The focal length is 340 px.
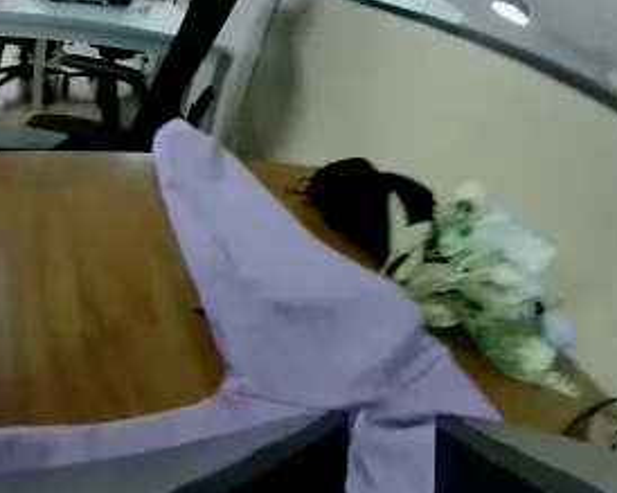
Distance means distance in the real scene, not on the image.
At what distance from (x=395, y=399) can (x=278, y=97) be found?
0.780m

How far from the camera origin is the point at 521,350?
0.761 ft

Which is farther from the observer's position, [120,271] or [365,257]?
[365,257]

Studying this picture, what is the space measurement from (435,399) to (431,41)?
1.589 ft

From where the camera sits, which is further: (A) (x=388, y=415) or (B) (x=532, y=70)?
(B) (x=532, y=70)

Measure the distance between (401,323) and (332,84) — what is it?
55.3 cm

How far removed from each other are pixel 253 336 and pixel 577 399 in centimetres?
30.4

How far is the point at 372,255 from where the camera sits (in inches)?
13.33

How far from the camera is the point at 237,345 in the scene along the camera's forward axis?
0.204 meters

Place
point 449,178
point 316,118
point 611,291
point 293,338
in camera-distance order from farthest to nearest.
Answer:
point 316,118
point 449,178
point 611,291
point 293,338

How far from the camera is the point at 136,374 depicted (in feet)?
0.603

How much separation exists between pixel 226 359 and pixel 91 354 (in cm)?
7.9

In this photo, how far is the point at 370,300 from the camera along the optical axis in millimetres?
242

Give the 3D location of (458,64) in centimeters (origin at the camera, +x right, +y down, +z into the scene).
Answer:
(19.5, -25.6, 40.4)

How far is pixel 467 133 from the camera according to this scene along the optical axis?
0.399 metres

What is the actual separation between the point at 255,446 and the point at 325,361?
0.422ft

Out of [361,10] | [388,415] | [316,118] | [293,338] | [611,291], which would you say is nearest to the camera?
[388,415]

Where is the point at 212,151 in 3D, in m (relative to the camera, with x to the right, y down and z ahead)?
(-0.112, -0.107, 0.391)

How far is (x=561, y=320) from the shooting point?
0.211 metres

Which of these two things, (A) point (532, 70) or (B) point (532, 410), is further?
(A) point (532, 70)

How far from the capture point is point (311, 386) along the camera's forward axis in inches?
7.63

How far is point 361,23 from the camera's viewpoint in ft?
1.849

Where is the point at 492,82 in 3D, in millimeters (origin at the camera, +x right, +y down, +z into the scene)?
(224, -214, 364)
